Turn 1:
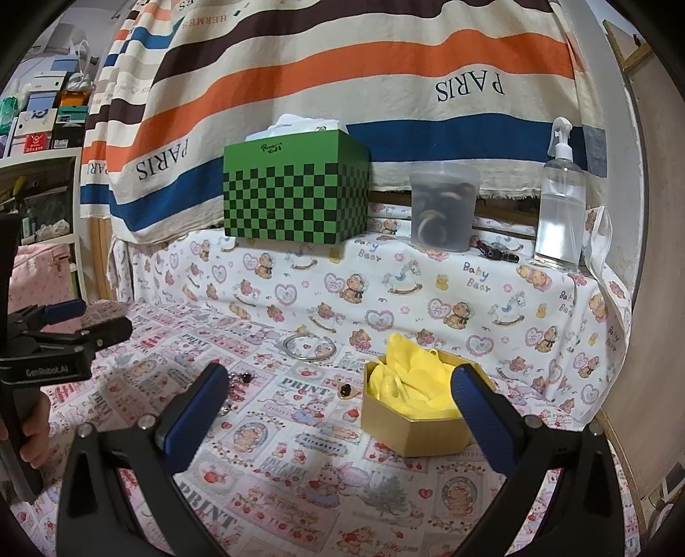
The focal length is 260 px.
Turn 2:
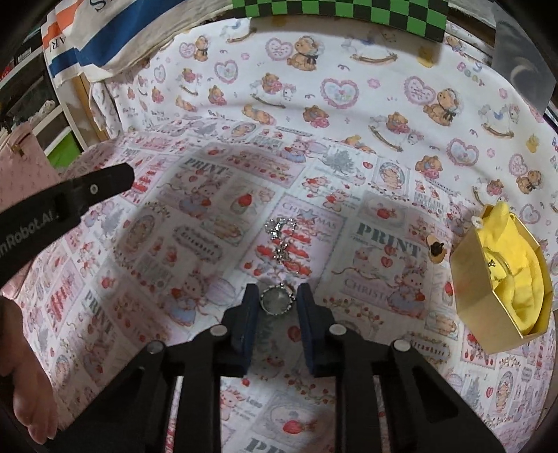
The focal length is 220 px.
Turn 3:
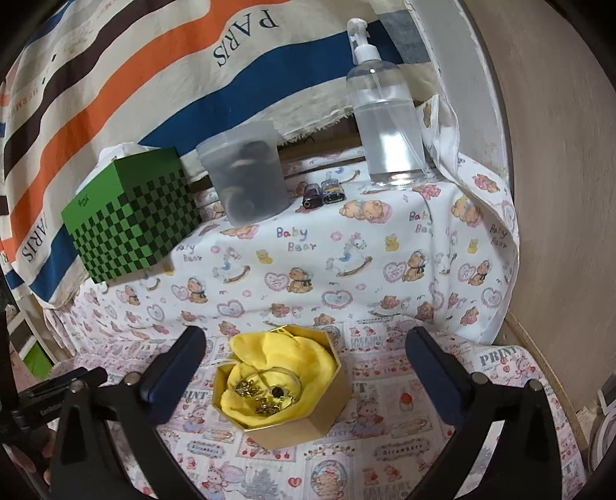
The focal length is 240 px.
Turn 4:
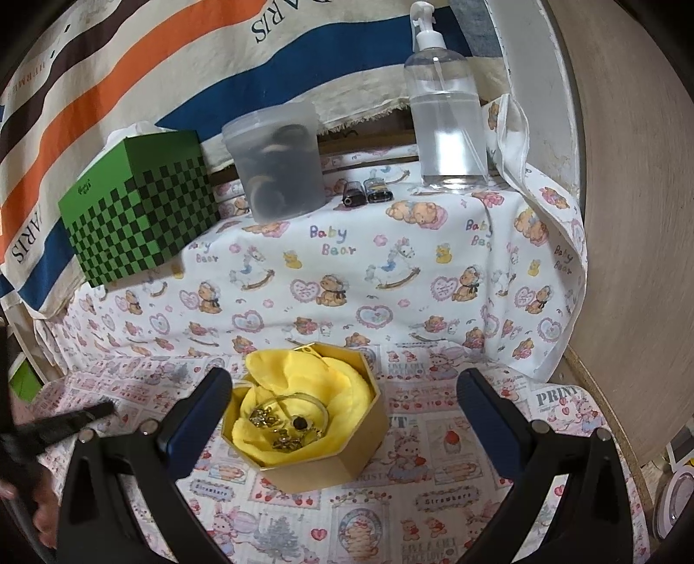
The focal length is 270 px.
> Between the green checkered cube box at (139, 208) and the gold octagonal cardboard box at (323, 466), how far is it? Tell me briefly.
I'd say 255 millimetres.
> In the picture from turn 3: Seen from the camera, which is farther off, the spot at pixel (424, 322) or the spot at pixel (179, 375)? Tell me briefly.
The spot at pixel (424, 322) sits farther back.
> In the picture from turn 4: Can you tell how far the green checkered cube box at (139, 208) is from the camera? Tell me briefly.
About 179 millimetres.
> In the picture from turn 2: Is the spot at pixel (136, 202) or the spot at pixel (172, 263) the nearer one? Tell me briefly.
The spot at pixel (172, 263) sits closer.
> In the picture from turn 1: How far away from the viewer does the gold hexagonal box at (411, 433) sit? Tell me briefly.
I'd say 165 millimetres.
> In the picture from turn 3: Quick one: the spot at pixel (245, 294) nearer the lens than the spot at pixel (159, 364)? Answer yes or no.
no
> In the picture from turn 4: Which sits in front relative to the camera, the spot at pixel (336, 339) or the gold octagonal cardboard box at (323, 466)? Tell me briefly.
The gold octagonal cardboard box at (323, 466) is closest.
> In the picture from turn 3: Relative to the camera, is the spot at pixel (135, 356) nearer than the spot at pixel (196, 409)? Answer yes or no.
no
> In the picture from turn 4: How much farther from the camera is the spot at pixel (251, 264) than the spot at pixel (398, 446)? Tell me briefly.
My estimate is 71 millimetres.
